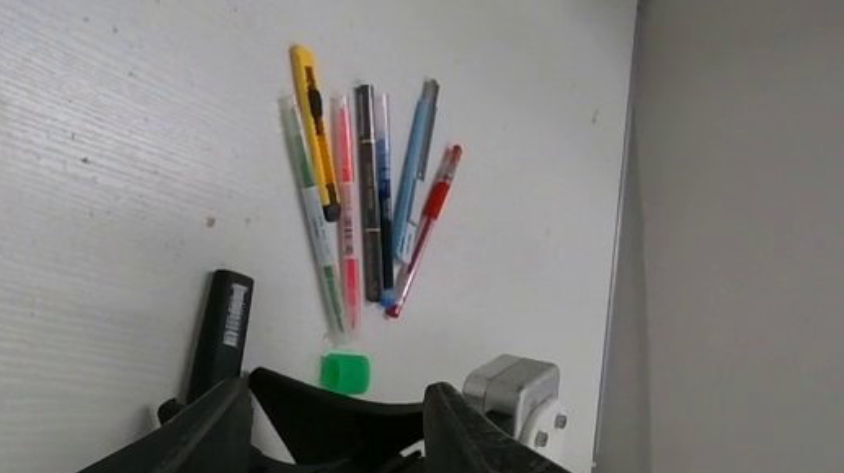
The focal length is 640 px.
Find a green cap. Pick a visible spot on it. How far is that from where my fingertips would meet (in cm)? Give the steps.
Where the fingertips would meet: at (335, 392), depth: about 14.9 cm
Green cap: at (343, 371), depth: about 39.5 cm
Forward = object depth - fingertip depth = 39.5 - 14.9 = 24.6 cm
Right of the fingertips: about -0.4 cm
Down from the fingertips: about 1.4 cm
Straight-line distance = sqrt(forward^2 + right^2 + down^2) = sqrt(24.6^2 + (-0.4)^2 + 1.4^2) = 24.6 cm
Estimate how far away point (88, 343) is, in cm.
28.6
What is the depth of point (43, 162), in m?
0.268
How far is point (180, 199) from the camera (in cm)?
31.8
